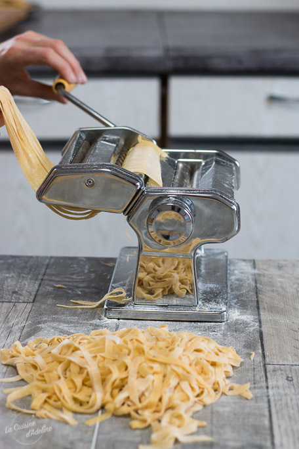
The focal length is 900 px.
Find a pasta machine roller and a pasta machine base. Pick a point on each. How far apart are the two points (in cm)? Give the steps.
Pasta machine roller: at (155, 217), depth: about 85.5 cm
Pasta machine base: at (178, 310), depth: about 88.4 cm
Gap across the image: about 9.4 cm
Depth gap = 88.4 - 85.5 = 2.9 cm
Distance = sqrt(gap across the image^2 + depth gap^2) = sqrt(9.4^2 + 2.9^2) = 9.8 cm
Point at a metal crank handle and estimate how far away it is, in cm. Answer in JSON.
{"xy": [80, 104], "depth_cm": 102.3}
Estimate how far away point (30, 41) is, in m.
1.11
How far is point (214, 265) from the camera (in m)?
0.98
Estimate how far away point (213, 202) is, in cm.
85.1
